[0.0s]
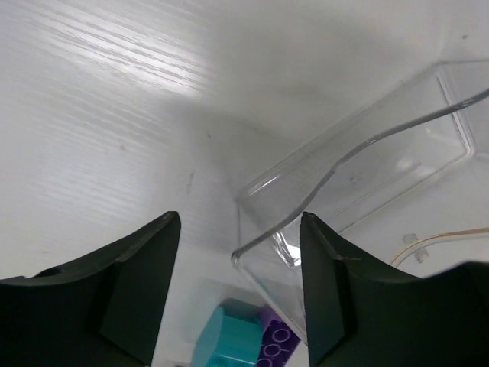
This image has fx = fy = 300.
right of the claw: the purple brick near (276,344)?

yes

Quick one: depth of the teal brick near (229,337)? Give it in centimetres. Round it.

20

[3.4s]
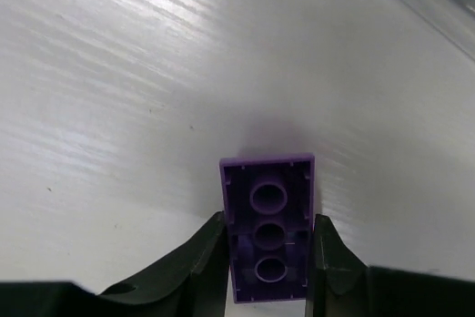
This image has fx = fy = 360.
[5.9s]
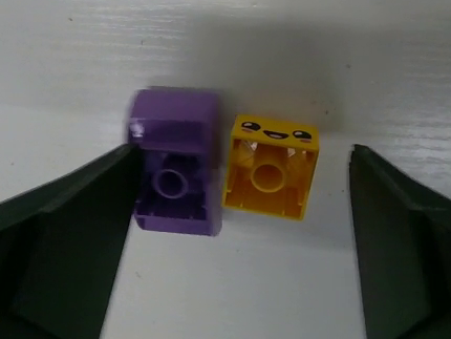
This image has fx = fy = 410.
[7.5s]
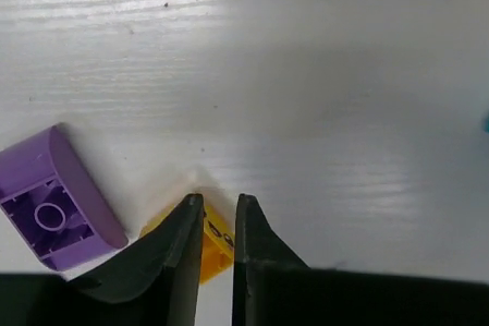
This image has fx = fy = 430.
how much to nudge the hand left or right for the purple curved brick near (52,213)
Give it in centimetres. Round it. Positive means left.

7

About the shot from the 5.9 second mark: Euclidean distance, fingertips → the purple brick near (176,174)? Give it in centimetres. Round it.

2

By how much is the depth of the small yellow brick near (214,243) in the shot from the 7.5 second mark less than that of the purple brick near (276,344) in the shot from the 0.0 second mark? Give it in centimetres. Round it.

4

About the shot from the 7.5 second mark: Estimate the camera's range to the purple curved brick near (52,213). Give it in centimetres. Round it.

18

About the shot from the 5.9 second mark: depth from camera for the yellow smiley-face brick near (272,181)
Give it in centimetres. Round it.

15

